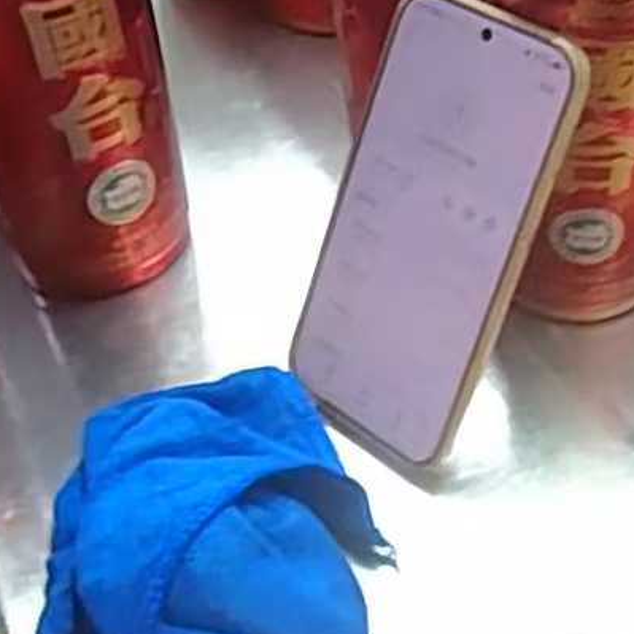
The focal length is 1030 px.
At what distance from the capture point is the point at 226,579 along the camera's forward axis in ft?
1.001

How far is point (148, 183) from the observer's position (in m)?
0.419

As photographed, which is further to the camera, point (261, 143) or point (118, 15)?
point (261, 143)

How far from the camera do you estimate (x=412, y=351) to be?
360 mm

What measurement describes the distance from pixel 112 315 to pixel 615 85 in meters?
0.232

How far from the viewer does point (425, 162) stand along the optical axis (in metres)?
0.343

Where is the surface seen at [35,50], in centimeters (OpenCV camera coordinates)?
(-9.3, -9.0, 35.4)

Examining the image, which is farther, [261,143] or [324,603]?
[261,143]

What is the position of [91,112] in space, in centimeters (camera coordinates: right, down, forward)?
(-8.0, -7.5, 37.9)

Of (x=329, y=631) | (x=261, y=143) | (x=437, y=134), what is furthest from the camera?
(x=261, y=143)

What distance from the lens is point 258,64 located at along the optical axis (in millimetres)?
561

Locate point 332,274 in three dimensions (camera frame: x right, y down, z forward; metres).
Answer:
(0.006, -0.016, 0.378)

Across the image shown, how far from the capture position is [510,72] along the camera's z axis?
1.035ft

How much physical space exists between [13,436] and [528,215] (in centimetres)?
20.7

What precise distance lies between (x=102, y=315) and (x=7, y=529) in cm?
10.4

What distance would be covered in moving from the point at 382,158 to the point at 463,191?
36 millimetres

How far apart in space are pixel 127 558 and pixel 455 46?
0.185 m

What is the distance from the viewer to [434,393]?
0.359 m

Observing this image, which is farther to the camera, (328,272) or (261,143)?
(261,143)

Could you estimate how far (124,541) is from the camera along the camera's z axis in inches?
12.57

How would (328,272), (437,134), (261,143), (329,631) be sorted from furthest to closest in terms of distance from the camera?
(261,143)
(328,272)
(437,134)
(329,631)

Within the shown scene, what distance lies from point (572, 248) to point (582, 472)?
0.082 metres

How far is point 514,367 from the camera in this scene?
0.397 meters
